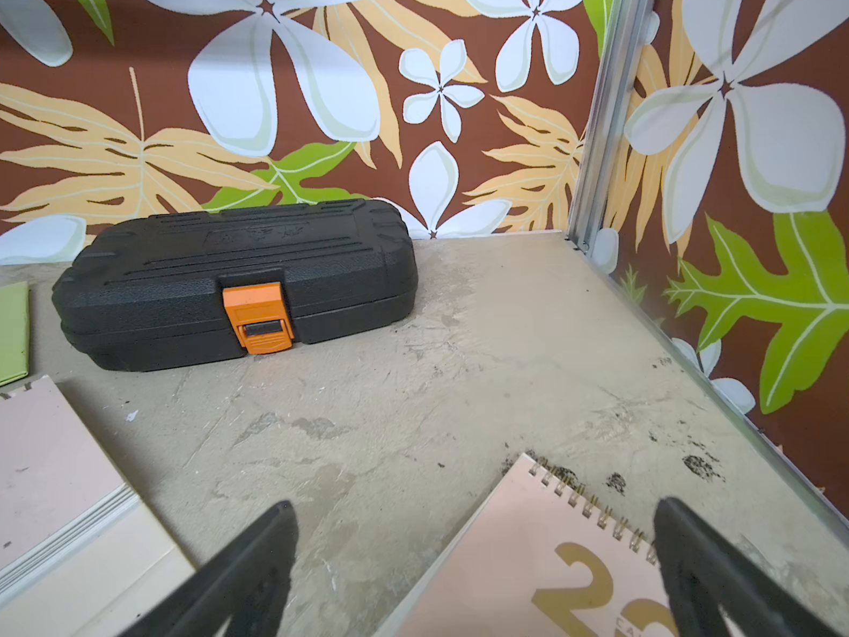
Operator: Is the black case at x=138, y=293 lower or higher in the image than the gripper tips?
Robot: Higher
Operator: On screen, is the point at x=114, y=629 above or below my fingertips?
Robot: Below
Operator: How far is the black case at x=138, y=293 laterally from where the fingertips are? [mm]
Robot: Left: 226 millimeters
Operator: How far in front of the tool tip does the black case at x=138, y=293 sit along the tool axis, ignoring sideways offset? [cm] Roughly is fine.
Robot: 16 centimeters
